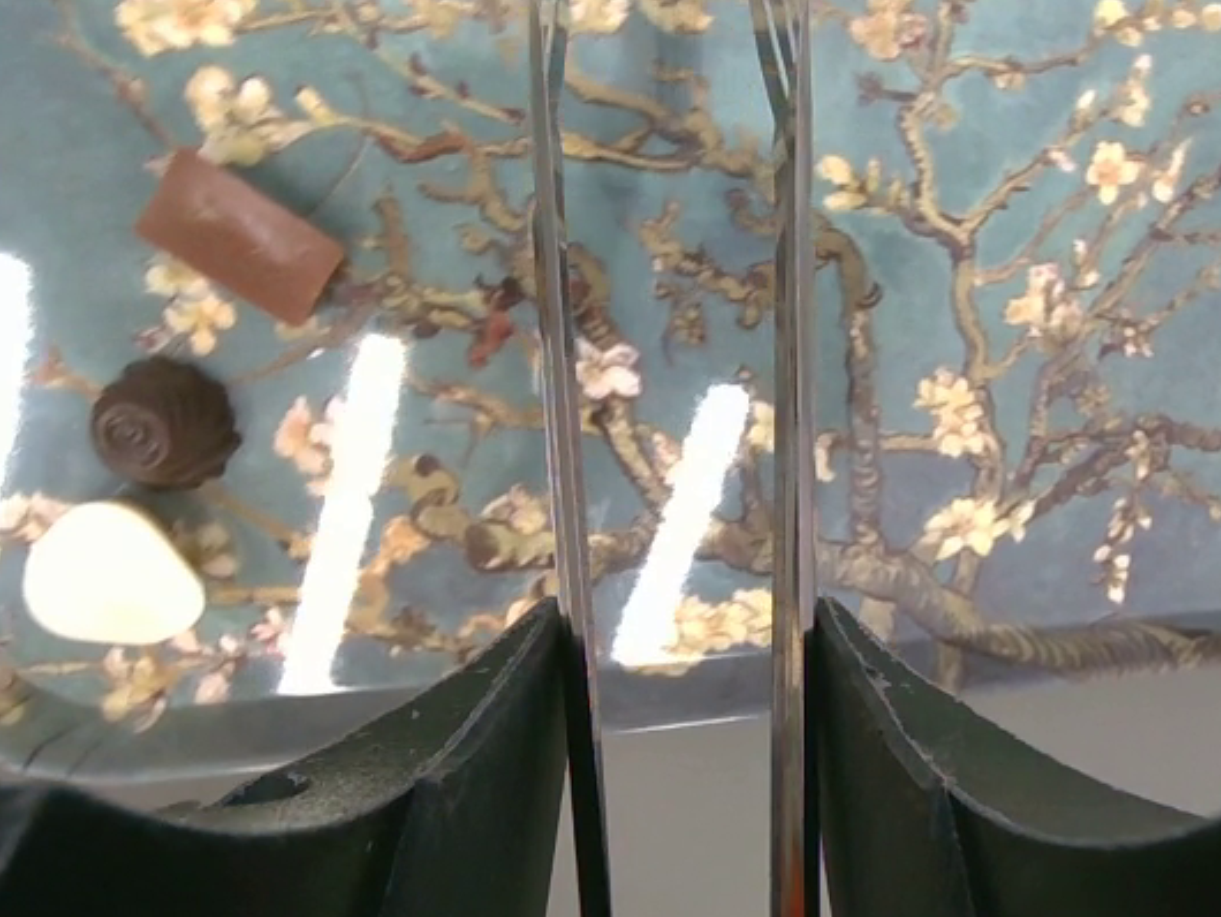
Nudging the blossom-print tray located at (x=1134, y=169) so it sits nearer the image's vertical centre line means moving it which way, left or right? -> Left.
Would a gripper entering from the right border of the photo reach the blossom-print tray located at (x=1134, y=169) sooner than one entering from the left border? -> Yes.
